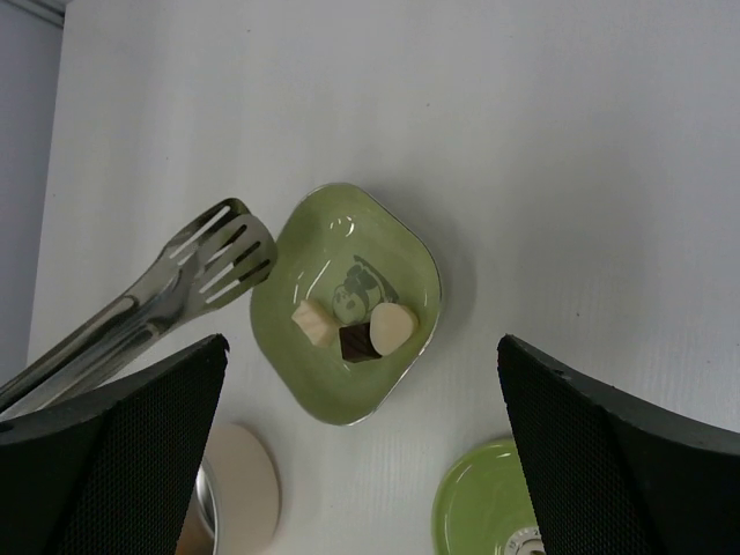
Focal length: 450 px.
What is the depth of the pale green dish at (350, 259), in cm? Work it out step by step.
True size ≈ 13.9 cm
Edge pixels: (281, 377), (402, 225)
Size in pixels = √((402 - 281)² + (377 - 225)²) = 194 px
Depth = focal length · true size / size in pixels = 450 · 13.9 / 194 = 32.2 cm
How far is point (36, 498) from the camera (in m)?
0.065
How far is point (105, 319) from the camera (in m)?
0.219
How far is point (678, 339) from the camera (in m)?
0.223
